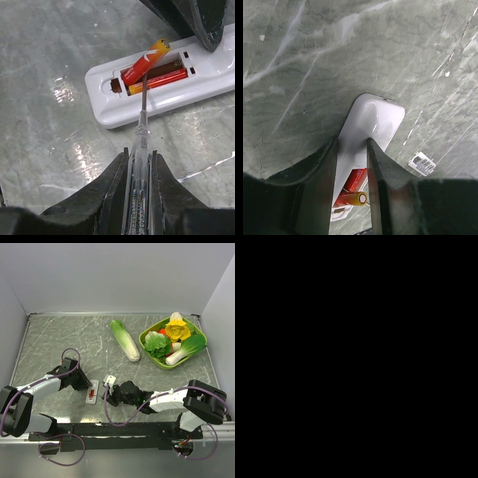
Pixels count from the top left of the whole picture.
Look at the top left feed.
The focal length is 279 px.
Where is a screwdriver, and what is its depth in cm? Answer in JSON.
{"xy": [137, 191], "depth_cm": 12.3}
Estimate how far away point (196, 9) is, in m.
0.162
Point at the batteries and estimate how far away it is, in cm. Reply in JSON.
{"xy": [146, 61], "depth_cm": 18.6}
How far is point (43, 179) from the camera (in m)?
0.209
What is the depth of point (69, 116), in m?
0.220
